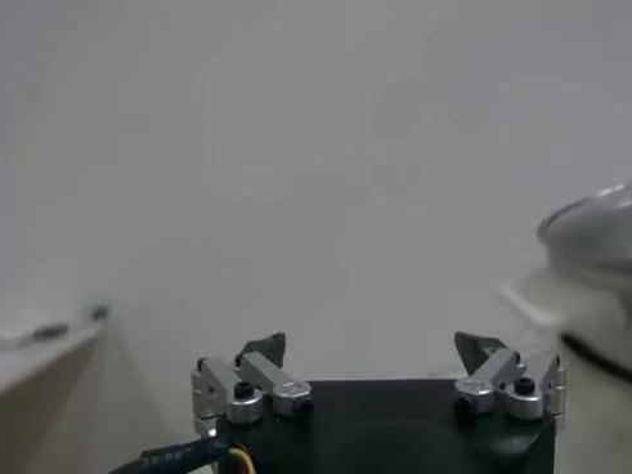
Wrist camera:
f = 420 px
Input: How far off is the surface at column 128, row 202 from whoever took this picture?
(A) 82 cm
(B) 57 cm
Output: B
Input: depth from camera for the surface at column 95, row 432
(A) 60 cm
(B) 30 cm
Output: A
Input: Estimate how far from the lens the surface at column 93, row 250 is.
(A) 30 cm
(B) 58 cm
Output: B
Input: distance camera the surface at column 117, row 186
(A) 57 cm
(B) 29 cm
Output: A
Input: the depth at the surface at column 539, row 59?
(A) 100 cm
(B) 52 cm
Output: B
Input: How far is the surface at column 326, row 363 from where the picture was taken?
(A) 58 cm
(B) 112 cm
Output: A
